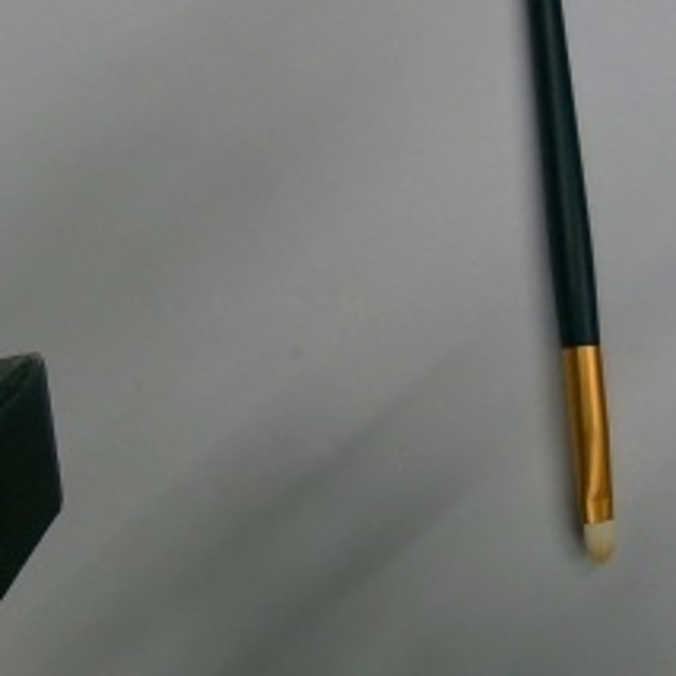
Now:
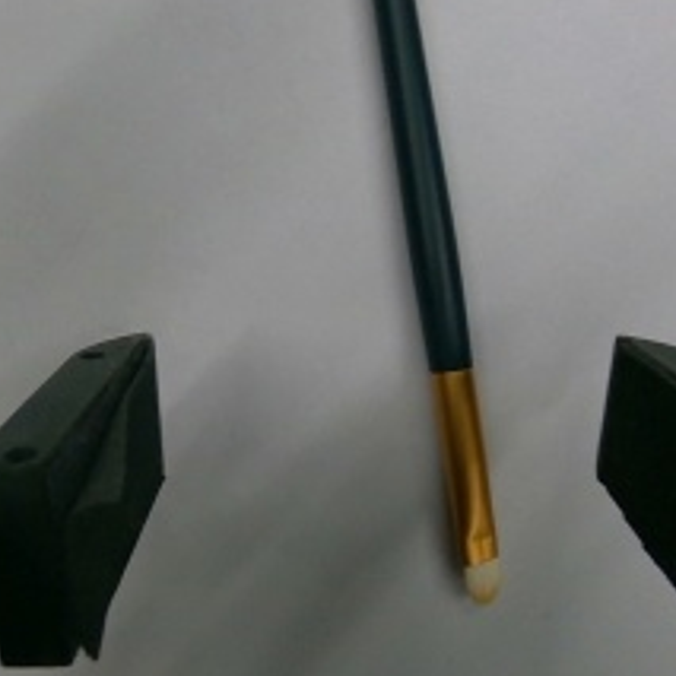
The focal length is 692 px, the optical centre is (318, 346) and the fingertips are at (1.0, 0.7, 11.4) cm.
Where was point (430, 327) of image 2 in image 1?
[564, 306]
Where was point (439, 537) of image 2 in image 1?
[561, 494]
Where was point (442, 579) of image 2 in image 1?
[562, 535]
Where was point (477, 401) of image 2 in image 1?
[603, 374]
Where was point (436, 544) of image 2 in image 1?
[557, 501]
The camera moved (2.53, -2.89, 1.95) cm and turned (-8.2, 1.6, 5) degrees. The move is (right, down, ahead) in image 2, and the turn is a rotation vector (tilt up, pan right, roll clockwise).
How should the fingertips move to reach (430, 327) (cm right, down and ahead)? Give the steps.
In image 1: (564, 306)
Lens distortion: small
Corrected for the turn = (564, 306) rotated by (8.2, -1.6, -5) degrees = (539, 185)
Disparity in y = 185 - 327 = -142 px
Pixels from centre = 185 - 346 = -161 px
Depth = (focal length * move down - pixels from centre * move ahead) / disparity = (692 * (-2.89) - (-161) * 1.95) / (-142) = (-1999.88 - (-313.95)) / (-142) = -1685.93 / (-142) = 11.9 cm
Right of the camera = (x - centre x) * depth / focal length = (430 - 318) * 11.9 / 692 = 1.9 cm
Down from the camera = (y - centre y) * depth / focal length = (327 - 346) * 11.9 / 692 = -0.3 cm
Offset = (right, down, depth) - fingertips = (1.9, -0.3, 11.9) - (1.0, 0.7, 11.4) = (0.9, -1.0, 0.5) cm
Would the fingertips close on that exact spot? maybe
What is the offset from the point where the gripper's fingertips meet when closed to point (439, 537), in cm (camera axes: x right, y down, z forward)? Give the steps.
In image 1: (561, 494)
Lens distortion: small
Corrected for the turn = (561, 494) rotated by (8.2, -1.6, -5) degrees = (543, 372)
Disparity in y = 372 - 537 = -165 px
Pixels from centre = 372 - 346 = 26 px
Depth = (focal length * move down - pixels from centre * move ahead) / disparity = (692 * (-2.89) - 26 * 1.95) / (-165) = (-1999.88 - 50.7) / (-165) = -2050.58 / (-165) = 12.4 cm
Right of the camera = (x - centre x) * depth / focal length = (439 - 318) * 12.4 / 692 = 2.2 cm
Down from the camera = (y - centre y) * depth / focal length = (537 - 346) * 12.4 / 692 = 3.4 cm
Offset = (right, down, depth) - fingertips = (2.2, 3.4, 12.4) - (1.0, 0.7, 11.4) = (1.2, 2.7, 1.0) cm
Would the fingertips close on that exact spot? no
